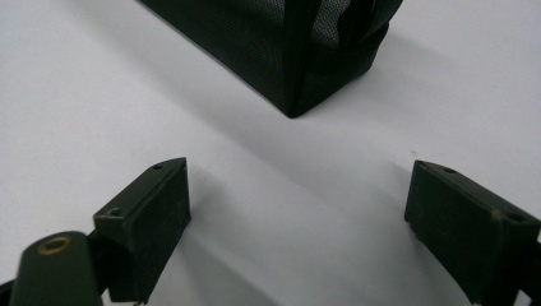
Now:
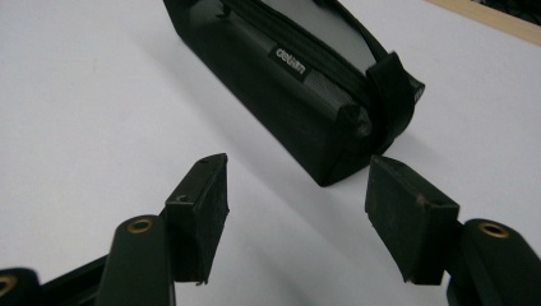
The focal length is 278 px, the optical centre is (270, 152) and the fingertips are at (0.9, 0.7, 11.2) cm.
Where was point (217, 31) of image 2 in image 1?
out of view
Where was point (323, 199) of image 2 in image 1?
[297, 136]
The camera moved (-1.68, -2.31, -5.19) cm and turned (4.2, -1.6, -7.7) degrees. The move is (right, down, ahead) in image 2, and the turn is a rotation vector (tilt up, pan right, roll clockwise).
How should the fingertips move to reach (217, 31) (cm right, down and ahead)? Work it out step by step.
In image 1: out of view, so can't triangulate
Estimated depth ≈ 18.6 cm
Right of the camera = (x - centre x) · depth / focal length = (217 - 270) · 18.6 / 278 = -3.5 cm
Down from the camera = (y - centre y) · depth / focal length = (31 - 152) · 18.6 / 278 = -8.1 cm
Offset = (right, down, depth) - fingertips = (-3.5, -8.1, 18.6) - (0.9, 0.7, 11.2) = (-4.4, -8.8, 7.4) cm
Between the fingers? no
